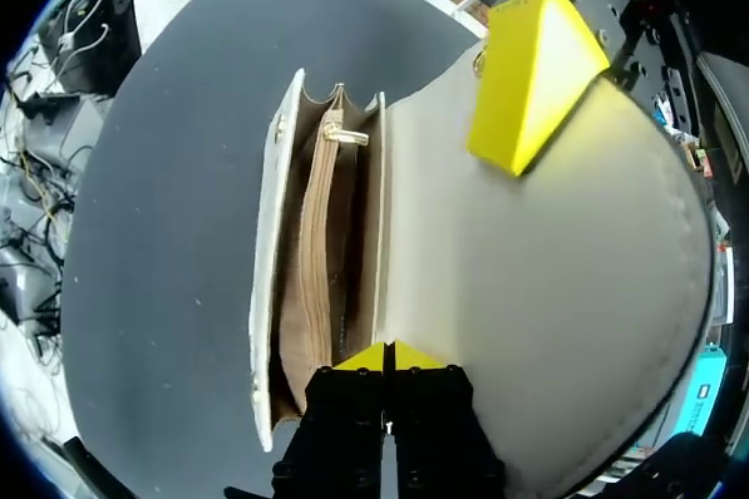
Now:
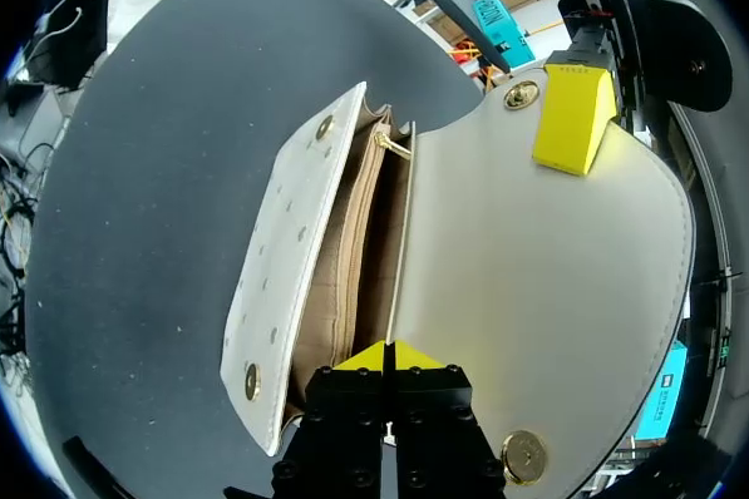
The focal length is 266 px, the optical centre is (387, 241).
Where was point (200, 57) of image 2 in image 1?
[217, 62]
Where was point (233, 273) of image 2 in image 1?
[249, 254]
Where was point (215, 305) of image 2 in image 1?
[230, 282]
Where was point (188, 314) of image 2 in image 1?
[205, 290]
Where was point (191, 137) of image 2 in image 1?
[211, 134]
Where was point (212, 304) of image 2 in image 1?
[228, 281]
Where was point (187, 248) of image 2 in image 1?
[207, 232]
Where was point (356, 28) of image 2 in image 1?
[373, 20]
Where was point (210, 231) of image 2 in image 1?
[228, 216]
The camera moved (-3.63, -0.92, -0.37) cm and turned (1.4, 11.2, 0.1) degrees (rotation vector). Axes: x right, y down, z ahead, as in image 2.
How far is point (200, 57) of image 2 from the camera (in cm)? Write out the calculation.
Match in image 1: (217, 62)
Lens distortion: too large to triangulate
Depth ≈ 16.2 cm
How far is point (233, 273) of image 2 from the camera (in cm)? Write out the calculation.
Match in image 1: (249, 254)
Lens distortion: too large to triangulate
Depth ≈ 18.3 cm
